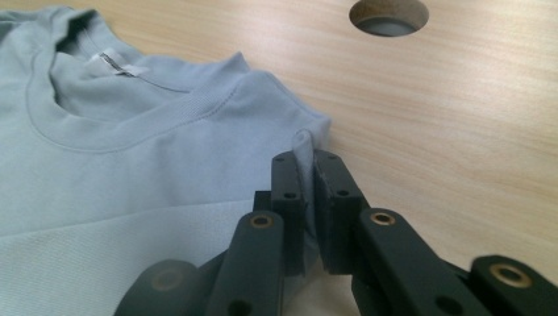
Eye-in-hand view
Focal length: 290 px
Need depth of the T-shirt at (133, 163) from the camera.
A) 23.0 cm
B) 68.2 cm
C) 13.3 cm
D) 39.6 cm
C
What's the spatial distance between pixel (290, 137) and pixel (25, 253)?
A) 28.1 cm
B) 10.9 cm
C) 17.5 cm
B
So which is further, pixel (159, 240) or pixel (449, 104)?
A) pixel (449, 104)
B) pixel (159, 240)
A
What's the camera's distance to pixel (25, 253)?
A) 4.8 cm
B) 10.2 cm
B
